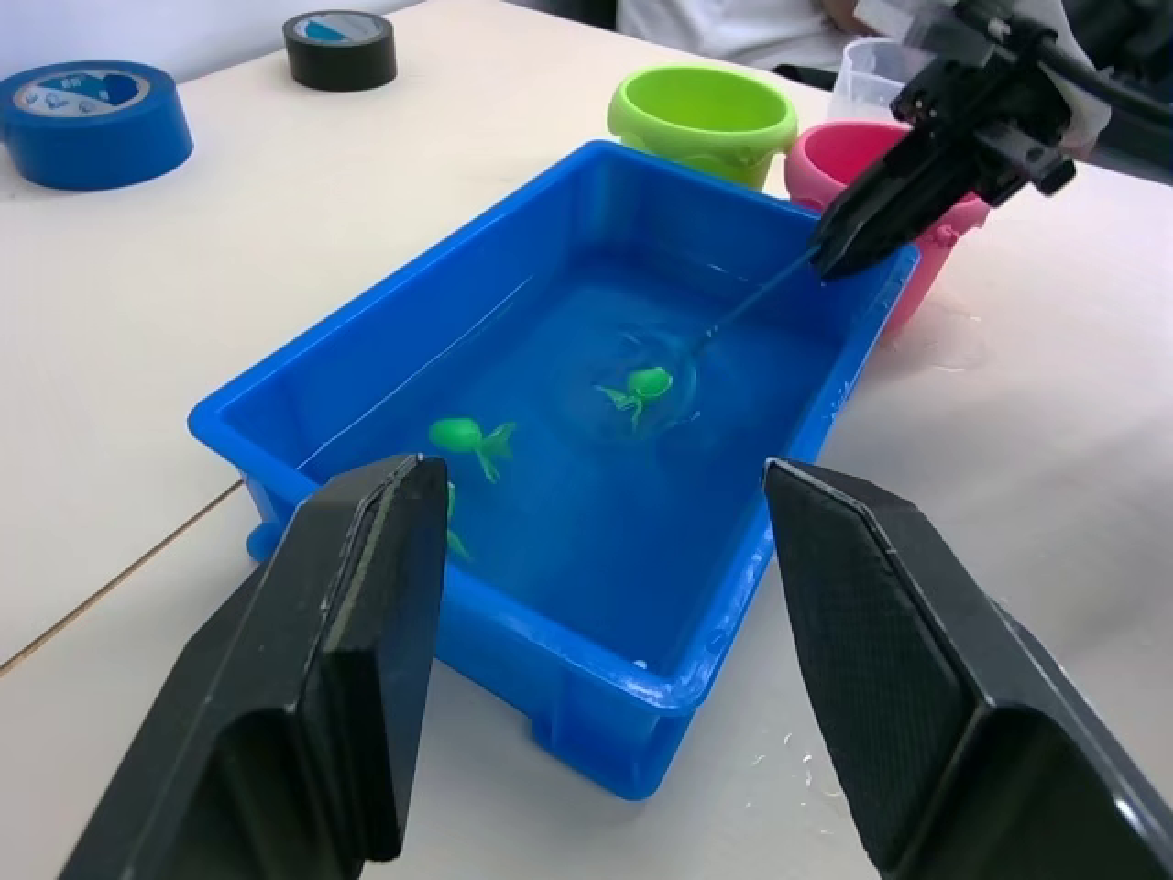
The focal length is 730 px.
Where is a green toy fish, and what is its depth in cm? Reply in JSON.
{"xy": [459, 435], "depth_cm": 29.7}
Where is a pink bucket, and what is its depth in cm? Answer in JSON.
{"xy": [833, 154], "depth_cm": 40.4}
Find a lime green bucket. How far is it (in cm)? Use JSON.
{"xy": [723, 109], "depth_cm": 45.3}
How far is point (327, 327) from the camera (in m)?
0.264
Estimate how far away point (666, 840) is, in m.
0.209
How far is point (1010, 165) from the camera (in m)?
0.235
